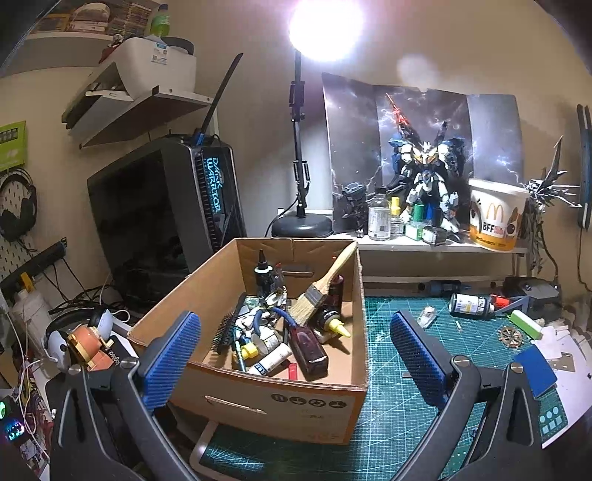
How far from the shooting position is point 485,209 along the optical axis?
360 mm

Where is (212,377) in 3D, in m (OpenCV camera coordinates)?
(-0.079, 0.122, 0.182)

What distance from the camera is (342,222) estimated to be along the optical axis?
0.511 m

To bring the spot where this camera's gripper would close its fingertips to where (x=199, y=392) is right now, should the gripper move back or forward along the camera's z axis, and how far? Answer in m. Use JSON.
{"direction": "forward", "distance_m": 0.076}

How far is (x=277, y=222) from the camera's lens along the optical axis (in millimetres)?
549

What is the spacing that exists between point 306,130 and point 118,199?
21.57 inches

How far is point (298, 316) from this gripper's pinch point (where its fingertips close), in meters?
0.286

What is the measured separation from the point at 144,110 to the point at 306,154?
1.512 feet

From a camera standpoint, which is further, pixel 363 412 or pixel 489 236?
pixel 489 236

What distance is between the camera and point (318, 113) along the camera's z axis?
538 mm

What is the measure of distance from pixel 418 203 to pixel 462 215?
0.139 metres

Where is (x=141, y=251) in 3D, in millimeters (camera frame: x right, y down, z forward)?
(-423, 9, 527)

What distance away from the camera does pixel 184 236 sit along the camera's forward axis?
462 millimetres

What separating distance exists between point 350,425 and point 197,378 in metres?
0.165

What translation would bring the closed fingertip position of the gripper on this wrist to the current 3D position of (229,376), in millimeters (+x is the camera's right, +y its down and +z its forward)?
(-58, 78, 43)

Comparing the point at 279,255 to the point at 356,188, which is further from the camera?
the point at 279,255

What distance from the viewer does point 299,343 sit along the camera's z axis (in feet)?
1.159

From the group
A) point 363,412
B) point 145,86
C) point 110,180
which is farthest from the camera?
point 110,180

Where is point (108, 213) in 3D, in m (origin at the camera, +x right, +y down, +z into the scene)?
(-0.556, -0.104, 0.506)

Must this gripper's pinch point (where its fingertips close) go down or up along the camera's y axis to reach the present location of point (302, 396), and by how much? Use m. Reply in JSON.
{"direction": "down", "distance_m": 0.090}

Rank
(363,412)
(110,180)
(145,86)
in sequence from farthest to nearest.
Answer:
(110,180), (145,86), (363,412)

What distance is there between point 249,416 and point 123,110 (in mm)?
658

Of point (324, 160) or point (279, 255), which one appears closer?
point (279, 255)

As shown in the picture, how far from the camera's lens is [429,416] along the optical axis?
0.713 ft

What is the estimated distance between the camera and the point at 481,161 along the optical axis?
44.0 centimetres

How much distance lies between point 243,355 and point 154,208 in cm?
38.0

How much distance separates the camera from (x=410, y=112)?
0.471 m
